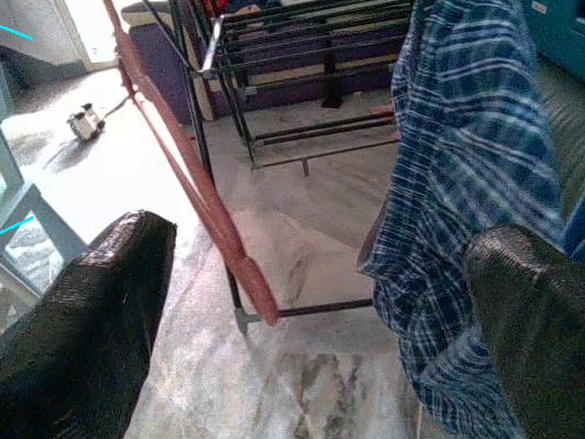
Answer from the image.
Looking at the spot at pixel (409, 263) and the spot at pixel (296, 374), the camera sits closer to the spot at pixel (409, 263).
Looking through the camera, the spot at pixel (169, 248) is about 9.8 cm away.
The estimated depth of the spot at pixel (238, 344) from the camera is 100.3 cm.
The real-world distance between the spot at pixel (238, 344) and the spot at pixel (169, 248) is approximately 95.2 cm.
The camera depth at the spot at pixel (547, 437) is 7.7 cm.
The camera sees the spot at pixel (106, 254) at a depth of 7.5 cm.
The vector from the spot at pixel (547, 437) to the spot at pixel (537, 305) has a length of 2.3 cm.
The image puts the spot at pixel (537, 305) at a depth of 7.6 cm.
